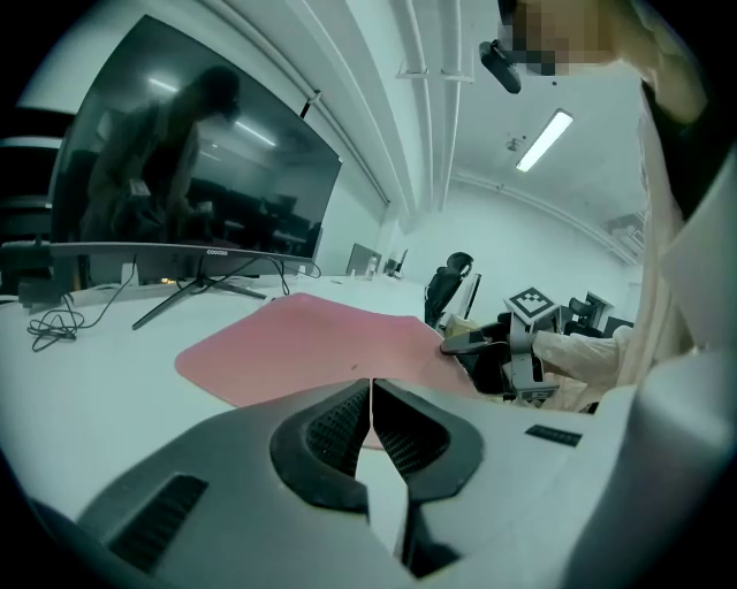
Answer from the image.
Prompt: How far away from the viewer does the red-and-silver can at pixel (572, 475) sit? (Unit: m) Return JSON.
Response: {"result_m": null}

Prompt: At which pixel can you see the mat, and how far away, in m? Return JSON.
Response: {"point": [305, 344], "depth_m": 0.3}

